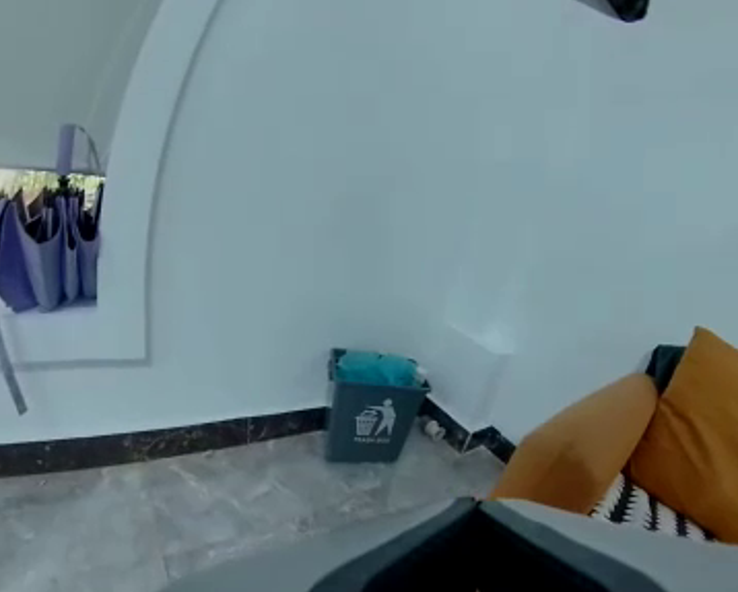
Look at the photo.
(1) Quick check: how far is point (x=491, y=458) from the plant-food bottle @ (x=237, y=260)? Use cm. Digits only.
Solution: no plant-food bottle in this image
